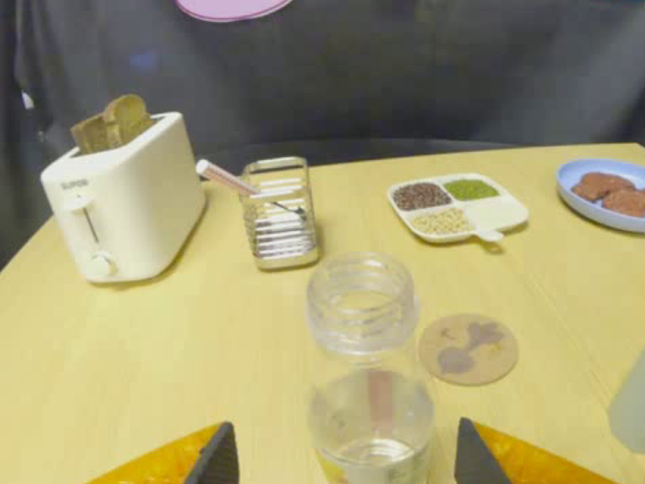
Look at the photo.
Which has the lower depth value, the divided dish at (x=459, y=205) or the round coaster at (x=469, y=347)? In this photo, of the divided dish at (x=459, y=205) and the round coaster at (x=469, y=347), the one closer to the camera is the round coaster.
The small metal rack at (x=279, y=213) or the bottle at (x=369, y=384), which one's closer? Comparing how far the bottle at (x=369, y=384) and the small metal rack at (x=279, y=213) are from the camera, the nearer is the bottle.
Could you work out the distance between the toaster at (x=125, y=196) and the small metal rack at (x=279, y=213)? The straight-line distance between the toaster at (x=125, y=196) and the small metal rack at (x=279, y=213) is 0.157 m.
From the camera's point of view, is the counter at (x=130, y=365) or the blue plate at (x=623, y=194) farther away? Comparing the counter at (x=130, y=365) and the blue plate at (x=623, y=194), the more distant object is the blue plate.
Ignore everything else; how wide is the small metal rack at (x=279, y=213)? The small metal rack at (x=279, y=213) measures 0.071 m across.
